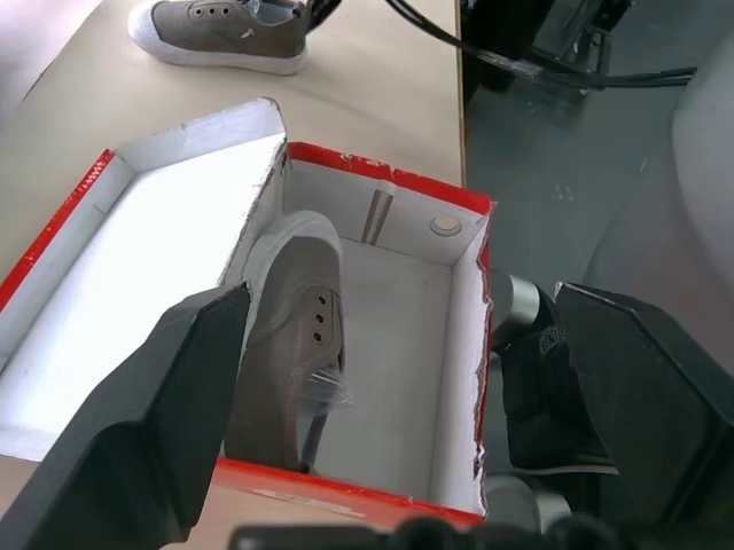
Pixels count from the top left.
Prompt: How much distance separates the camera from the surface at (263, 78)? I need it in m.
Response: 0.391

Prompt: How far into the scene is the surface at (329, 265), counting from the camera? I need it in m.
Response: 0.253

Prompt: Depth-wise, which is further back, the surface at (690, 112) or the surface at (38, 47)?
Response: surface at (38, 47)

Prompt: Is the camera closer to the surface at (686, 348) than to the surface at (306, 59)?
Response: yes

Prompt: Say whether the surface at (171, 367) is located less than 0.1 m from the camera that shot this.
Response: yes

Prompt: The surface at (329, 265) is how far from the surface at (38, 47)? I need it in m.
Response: 0.287

